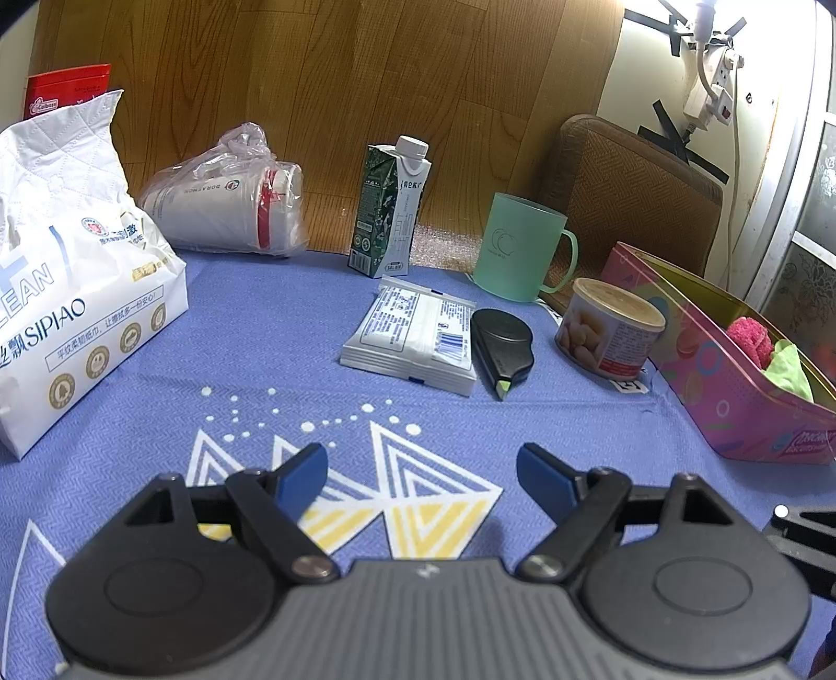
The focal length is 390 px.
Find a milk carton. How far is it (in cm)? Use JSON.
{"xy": [389, 210], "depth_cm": 32.4}
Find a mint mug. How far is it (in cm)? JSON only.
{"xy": [522, 249], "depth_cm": 36.5}
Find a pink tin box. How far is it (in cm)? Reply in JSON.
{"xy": [695, 366], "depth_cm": 27.3}
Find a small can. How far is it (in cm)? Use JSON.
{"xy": [608, 327], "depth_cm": 27.1}
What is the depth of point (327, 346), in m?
0.234
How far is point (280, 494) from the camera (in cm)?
9.5
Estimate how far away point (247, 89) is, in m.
0.314
